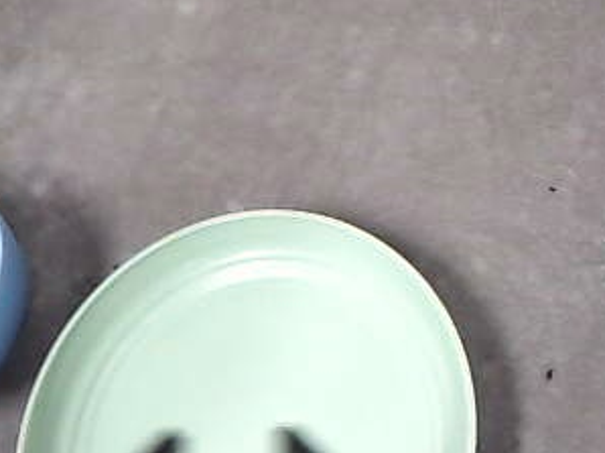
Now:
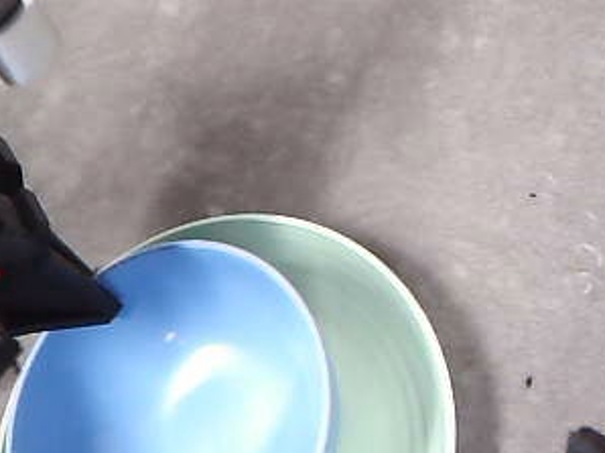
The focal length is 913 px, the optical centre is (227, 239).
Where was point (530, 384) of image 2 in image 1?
[551, 377]
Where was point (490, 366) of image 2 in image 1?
[510, 359]
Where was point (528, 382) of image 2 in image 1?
[549, 375]
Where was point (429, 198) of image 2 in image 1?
[447, 193]
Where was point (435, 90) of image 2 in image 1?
[453, 86]
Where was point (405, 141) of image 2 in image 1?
[423, 136]
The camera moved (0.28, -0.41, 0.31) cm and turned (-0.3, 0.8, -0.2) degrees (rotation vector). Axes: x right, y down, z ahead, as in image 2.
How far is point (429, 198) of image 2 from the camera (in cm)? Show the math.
Match in image 1: (447, 193)
Lens distortion: small
Without the rotation = (447, 193) rotated by (0.3, -0.8, 0.2) degrees = (434, 189)
Disparity in y = 189 − 198 = -9 px, too small to triangulate
Estimated depth ≈ 40.7 cm
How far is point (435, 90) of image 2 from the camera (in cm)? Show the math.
Match in image 1: (453, 86)
Lens distortion: small
Without the rotation = (453, 86) rotated by (0.3, -0.8, 0.2) degrees = (440, 82)
Disparity in y = 82 − 90 = -8 px, too small to triangulate
Estimated depth ≈ 43.2 cm
